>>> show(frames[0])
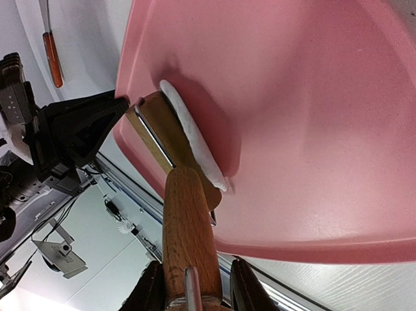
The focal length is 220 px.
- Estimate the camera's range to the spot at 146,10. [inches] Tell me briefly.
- Its depth is about 4.7 in.
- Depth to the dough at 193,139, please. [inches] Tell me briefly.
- Estimated at 5.9 in.
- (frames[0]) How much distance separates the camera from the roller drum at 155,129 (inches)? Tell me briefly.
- Roughly 5.7 in.
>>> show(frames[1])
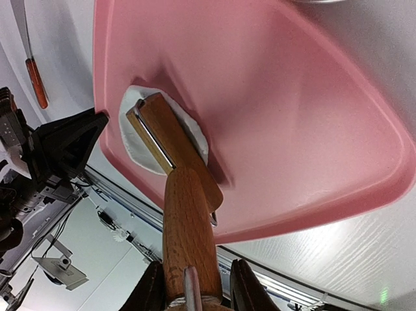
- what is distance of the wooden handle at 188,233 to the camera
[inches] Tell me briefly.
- I'd say 3.8 in.
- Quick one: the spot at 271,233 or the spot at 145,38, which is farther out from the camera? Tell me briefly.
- I think the spot at 271,233.
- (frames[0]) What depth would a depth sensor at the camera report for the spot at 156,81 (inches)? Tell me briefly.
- The depth is 6.4 in.
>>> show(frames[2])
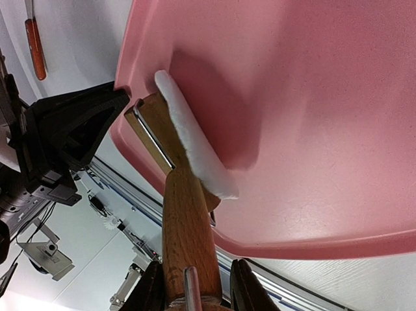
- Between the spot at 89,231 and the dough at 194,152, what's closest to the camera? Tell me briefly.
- Pretty sure it's the dough at 194,152.
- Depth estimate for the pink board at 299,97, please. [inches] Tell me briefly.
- Around 3.9 in.
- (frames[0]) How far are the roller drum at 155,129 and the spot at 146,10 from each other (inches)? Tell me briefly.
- 3.2 in or so.
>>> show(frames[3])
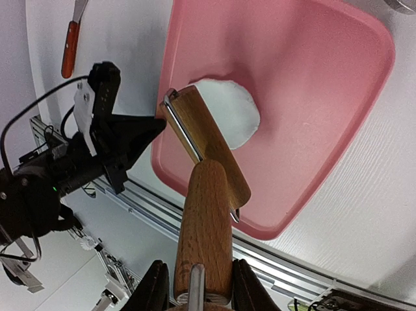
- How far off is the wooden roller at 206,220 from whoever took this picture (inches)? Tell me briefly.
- I'd say 4.0 in.
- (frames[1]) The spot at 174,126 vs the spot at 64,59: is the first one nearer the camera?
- yes
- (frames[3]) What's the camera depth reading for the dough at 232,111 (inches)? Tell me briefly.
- Around 9.4 in.
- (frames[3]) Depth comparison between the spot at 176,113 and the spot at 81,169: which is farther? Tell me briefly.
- The spot at 81,169 is farther.
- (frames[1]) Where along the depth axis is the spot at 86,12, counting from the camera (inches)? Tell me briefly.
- About 5.7 in from the camera.
